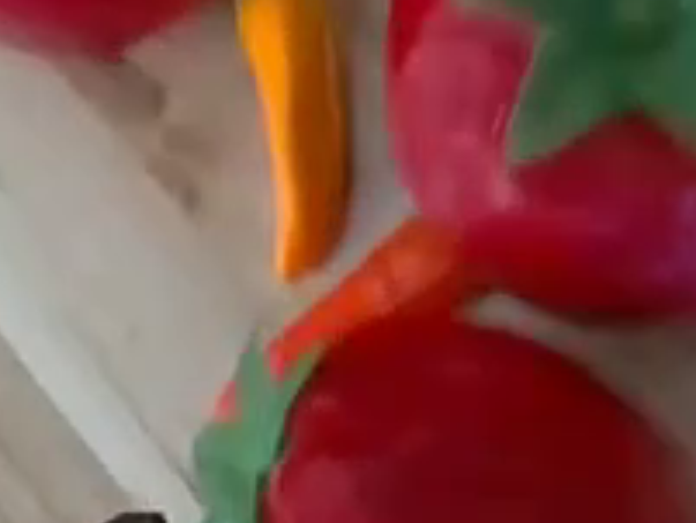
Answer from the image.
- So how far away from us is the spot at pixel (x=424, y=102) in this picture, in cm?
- Around 13.1 cm
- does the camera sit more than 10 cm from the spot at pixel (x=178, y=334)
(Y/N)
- Y
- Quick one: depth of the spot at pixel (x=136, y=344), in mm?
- Around 203 mm
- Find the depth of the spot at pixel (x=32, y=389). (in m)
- Around 0.210 m
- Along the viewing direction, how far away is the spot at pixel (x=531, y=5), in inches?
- Around 4.7 in
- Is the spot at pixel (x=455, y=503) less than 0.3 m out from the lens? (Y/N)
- Y
